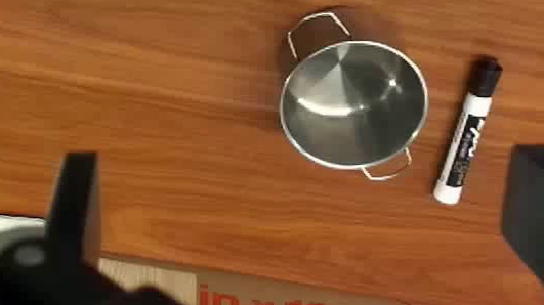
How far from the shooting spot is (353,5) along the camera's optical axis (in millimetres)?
544

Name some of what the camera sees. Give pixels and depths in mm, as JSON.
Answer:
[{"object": "marker", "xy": [466, 134], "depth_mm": 594}, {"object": "tabletop", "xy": [114, 26], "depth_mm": 539}, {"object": "pot", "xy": [354, 104], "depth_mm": 583}]

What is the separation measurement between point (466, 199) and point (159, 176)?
0.248 m

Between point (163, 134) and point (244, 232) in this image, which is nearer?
point (163, 134)

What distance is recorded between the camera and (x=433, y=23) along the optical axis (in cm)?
55.3

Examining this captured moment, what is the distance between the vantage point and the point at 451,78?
57.7 cm

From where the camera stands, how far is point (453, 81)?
0.578m

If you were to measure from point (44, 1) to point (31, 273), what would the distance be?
0.454 m

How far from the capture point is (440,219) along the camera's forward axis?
0.643m

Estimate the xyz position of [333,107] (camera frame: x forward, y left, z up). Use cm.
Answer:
(58.3, -4.6, 3.5)

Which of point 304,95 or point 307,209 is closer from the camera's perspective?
point 304,95

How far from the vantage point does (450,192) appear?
24.52 inches

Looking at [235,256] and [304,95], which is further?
[235,256]

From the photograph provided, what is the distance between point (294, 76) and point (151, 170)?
0.140 m

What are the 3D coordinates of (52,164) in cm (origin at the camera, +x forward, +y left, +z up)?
(59.6, 17.8, -1.0)

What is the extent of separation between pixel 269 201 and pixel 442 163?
0.454 ft

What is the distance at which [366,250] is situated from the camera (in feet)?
2.154

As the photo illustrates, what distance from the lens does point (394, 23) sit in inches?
21.73
